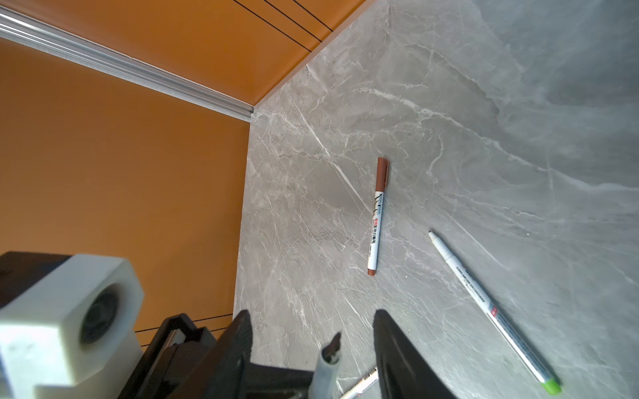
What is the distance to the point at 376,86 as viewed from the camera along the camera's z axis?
0.322 m

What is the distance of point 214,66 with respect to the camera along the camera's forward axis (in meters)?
0.581

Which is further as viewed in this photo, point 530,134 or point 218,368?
point 530,134

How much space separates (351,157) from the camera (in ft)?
1.127

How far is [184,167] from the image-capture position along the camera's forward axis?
641 millimetres

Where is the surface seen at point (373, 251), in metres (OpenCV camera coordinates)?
(0.077, 0.066, 0.281)

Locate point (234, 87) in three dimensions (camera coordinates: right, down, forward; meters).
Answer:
(-0.229, -0.295, 0.660)

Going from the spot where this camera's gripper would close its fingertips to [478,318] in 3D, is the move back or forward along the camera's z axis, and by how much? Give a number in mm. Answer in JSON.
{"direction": "forward", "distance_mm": 103}

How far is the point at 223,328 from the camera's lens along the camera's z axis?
2.240 feet

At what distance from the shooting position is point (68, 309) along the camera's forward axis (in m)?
0.070

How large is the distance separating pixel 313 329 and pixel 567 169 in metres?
0.353

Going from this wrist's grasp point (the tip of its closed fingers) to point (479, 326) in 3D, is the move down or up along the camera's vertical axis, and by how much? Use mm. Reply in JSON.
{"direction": "down", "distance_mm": 58}

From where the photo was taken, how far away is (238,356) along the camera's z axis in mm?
79

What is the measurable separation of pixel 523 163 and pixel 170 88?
2.510ft

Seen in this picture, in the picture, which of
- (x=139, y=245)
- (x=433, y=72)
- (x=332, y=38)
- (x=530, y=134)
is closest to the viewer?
(x=530, y=134)

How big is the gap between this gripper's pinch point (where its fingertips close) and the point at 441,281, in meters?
0.186

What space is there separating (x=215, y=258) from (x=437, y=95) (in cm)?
67.1

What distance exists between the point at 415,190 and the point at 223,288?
64.1 cm

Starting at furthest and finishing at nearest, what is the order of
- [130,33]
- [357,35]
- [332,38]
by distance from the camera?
[130,33] → [332,38] → [357,35]

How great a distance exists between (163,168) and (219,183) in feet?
0.486

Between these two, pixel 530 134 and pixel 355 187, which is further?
pixel 355 187

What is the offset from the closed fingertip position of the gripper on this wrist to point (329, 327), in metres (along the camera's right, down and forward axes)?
(0.026, 0.136, 0.242)

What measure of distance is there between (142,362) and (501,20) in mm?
377

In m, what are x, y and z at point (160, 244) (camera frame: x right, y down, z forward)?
(-0.408, 0.125, 0.603)

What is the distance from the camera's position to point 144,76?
589 millimetres

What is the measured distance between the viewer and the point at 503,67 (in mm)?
206

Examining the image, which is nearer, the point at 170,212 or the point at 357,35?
the point at 357,35
